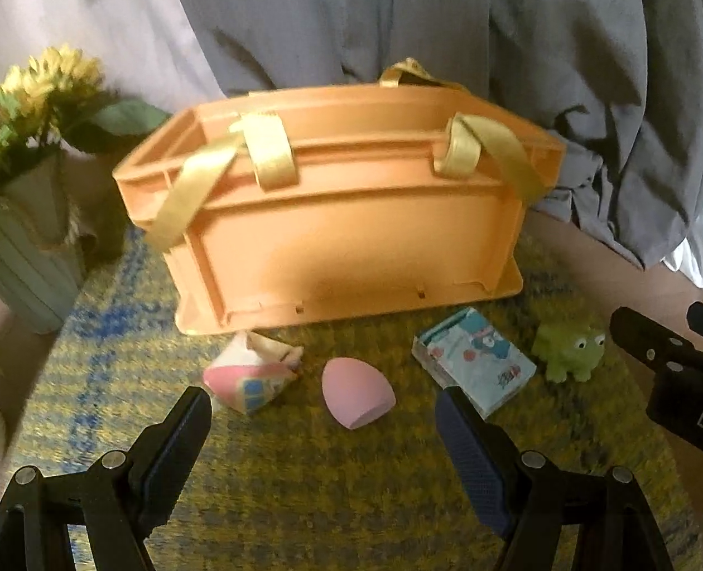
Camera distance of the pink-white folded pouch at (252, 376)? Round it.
19cm.

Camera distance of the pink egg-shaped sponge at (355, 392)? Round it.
18cm.

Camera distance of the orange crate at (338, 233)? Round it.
22cm.

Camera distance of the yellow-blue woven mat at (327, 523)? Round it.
15cm.

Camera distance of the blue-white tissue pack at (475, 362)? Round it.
20cm.

